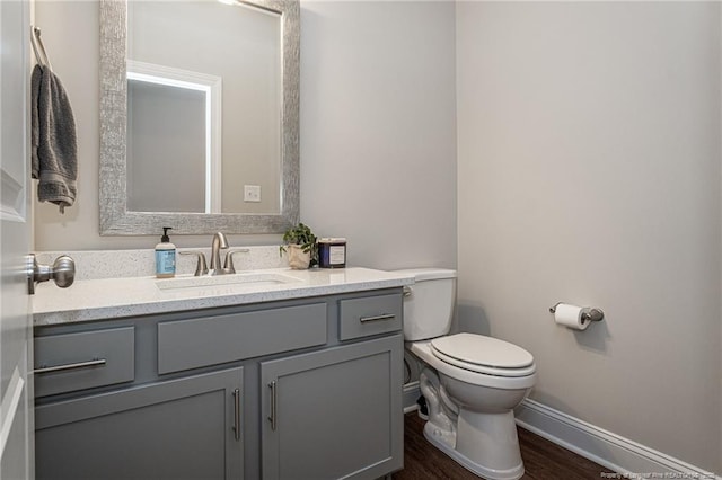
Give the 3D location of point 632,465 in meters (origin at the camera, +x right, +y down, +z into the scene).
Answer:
(1.08, 0.90, 1.55)

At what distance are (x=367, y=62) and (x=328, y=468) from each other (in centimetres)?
183

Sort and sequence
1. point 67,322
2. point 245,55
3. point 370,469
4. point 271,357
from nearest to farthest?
point 67,322 → point 271,357 → point 370,469 → point 245,55

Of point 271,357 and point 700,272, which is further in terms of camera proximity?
point 700,272

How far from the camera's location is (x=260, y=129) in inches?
67.9

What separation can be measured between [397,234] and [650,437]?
137cm

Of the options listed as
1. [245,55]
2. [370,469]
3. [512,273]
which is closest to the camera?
[370,469]

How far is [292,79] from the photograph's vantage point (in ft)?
5.81

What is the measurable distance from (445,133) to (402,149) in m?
0.35

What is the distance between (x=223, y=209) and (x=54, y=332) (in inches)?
33.2

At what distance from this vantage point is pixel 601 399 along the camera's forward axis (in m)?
1.67

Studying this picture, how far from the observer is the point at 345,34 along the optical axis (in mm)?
1934

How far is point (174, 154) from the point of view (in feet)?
5.06

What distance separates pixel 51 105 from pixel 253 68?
83 cm

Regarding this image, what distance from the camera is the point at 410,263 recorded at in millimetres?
2168

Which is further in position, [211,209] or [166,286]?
[211,209]

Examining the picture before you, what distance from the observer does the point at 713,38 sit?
1.36 m

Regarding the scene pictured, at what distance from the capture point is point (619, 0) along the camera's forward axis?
5.21 feet

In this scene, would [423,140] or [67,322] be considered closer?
[67,322]

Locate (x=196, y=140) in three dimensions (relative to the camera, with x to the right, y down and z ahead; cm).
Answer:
(-67, -41, 159)

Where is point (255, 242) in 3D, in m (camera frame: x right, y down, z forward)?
(-0.47, 0.01, 1.71)

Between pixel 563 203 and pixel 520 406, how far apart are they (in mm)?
1043

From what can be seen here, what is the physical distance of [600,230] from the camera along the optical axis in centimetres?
166
